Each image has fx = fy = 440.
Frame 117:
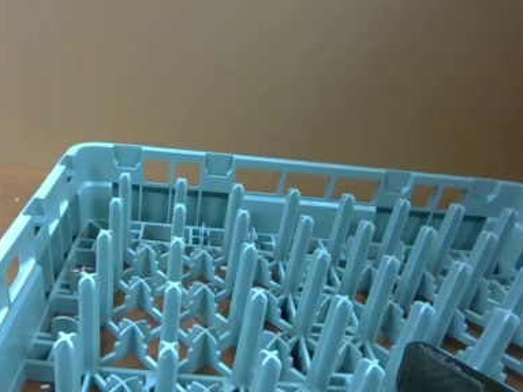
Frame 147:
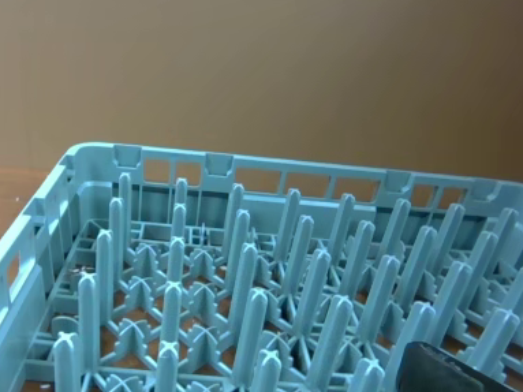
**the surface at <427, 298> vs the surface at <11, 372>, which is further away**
The surface at <427, 298>

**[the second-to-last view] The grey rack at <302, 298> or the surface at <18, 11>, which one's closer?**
The grey rack at <302, 298>

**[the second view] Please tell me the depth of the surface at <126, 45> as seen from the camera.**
52.5 cm

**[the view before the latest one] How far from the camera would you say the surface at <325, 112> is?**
59.5 cm

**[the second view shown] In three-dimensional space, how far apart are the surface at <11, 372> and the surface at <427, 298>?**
36.9 cm

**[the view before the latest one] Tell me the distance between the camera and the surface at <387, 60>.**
57.4 cm

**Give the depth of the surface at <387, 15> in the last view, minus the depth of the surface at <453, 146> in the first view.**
-8.5 cm

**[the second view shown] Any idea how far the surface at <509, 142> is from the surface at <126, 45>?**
51.5 cm

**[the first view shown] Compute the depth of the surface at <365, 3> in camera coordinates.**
54.2 cm

